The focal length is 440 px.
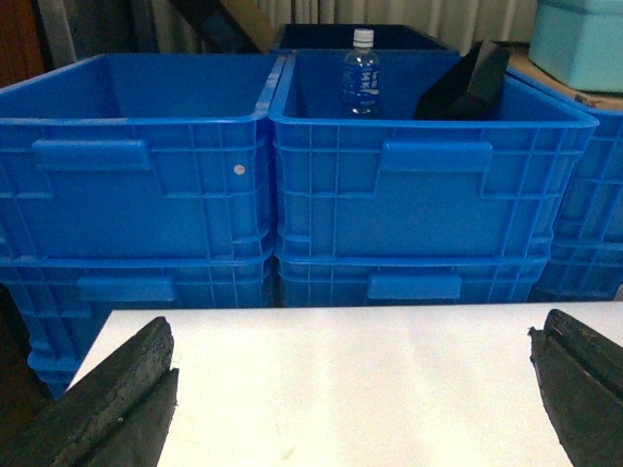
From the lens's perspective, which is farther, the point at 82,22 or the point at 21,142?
the point at 82,22

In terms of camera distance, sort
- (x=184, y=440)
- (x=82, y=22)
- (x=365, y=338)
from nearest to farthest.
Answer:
1. (x=184, y=440)
2. (x=365, y=338)
3. (x=82, y=22)

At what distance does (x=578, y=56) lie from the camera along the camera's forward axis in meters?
0.510

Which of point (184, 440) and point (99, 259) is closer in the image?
point (184, 440)

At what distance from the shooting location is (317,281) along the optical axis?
497 millimetres

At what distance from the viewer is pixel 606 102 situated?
1.516 ft

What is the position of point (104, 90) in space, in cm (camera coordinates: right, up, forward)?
(-33.4, 23.1, 71.4)

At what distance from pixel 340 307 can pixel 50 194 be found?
0.318 metres

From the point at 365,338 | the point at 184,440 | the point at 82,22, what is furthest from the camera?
the point at 82,22

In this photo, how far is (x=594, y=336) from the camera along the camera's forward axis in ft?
0.288

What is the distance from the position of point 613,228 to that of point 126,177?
0.537 m

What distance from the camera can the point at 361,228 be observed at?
0.463 metres

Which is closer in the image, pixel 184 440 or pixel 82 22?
pixel 184 440

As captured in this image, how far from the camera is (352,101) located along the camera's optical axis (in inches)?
28.30

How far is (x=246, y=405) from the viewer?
38.5 centimetres

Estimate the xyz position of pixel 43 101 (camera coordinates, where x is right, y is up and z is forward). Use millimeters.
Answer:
(-339, 167, 560)

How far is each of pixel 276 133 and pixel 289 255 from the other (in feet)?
0.439

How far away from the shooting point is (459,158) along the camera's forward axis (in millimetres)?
404

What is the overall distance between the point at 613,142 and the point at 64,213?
57.1 cm

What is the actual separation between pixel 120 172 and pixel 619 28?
0.555m

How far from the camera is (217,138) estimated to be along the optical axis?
40.3cm

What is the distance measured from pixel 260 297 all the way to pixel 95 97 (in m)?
0.439

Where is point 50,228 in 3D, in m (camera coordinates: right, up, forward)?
(-0.269, 0.006, 0.457)
